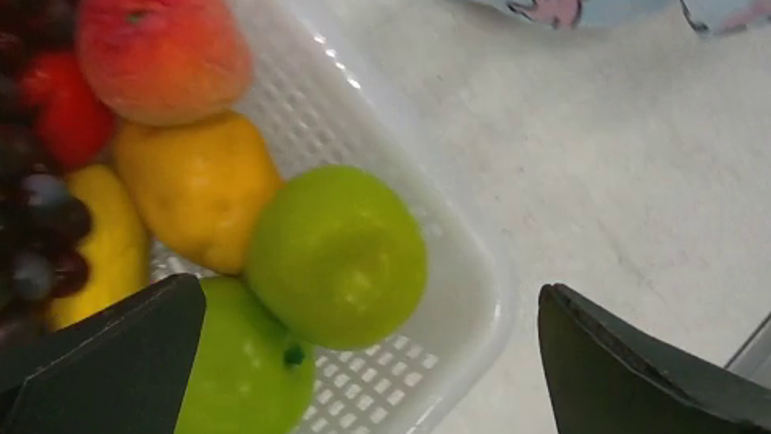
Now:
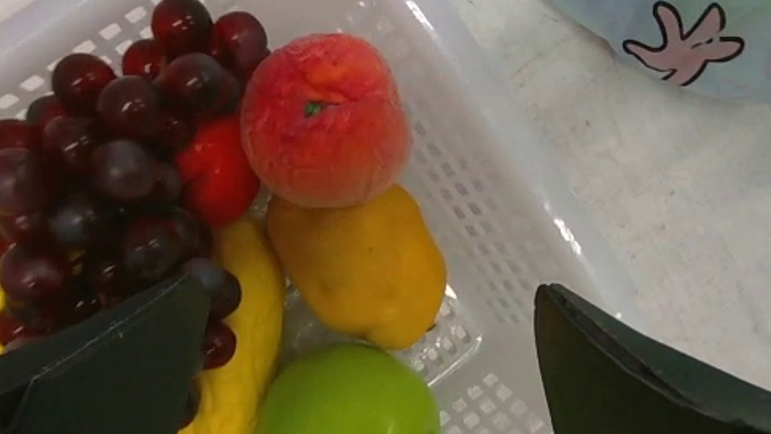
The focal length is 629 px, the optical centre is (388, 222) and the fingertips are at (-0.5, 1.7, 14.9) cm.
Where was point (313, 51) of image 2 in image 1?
out of view
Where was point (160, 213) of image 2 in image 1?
out of view
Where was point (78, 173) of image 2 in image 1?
out of view
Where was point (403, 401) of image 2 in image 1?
[260, 316]
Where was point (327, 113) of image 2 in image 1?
[146, 20]
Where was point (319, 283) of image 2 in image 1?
[157, 199]
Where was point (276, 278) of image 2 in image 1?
[133, 217]
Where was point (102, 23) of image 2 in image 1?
out of view
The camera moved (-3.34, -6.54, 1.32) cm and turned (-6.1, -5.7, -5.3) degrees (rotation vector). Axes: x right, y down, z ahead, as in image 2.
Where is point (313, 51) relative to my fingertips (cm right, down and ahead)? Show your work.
Match in image 1: out of view, so can't triangulate
Estimated depth ≈ 20.7 cm
Right of the camera = (x - centre x) * depth / focal length = (313 - 388) * 20.7 / 629 = -2.5 cm
Down from the camera = (y - centre y) * depth / focal length = (51 - 222) * 20.7 / 629 = -5.6 cm
Offset = (right, down, depth) - fingertips = (-2.5, -5.6, 20.7) - (-0.5, 1.7, 14.9) = (-2.0, -7.3, 5.8) cm
Between the fingers? no
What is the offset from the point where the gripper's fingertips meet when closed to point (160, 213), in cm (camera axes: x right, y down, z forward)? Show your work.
Match in image 1: out of view, so can't triangulate
Estimated depth ≈ 20.2 cm
Right of the camera = (x - centre x) * depth / focal length = (160 - 388) * 20.2 / 629 = -7.3 cm
Down from the camera = (y - centre y) * depth / focal length = (213 - 222) * 20.2 / 629 = -0.3 cm
Offset = (right, down, depth) - fingertips = (-7.3, -0.3, 20.2) - (-0.5, 1.7, 14.9) = (-6.8, -2.0, 5.3) cm
Between the fingers? no
